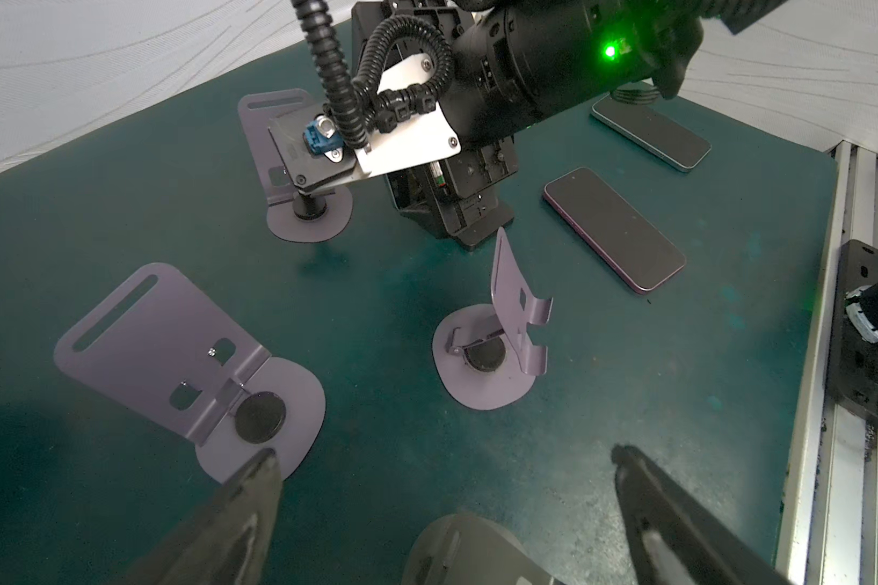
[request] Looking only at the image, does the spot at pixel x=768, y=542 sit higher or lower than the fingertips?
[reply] Lower
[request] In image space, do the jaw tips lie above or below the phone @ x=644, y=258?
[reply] Below
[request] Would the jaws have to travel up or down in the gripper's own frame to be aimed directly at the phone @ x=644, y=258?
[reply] Down
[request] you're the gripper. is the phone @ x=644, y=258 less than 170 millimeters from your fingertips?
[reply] Nope
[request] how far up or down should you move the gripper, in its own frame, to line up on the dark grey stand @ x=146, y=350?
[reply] 27 millimeters down
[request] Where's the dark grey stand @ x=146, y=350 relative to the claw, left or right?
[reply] left
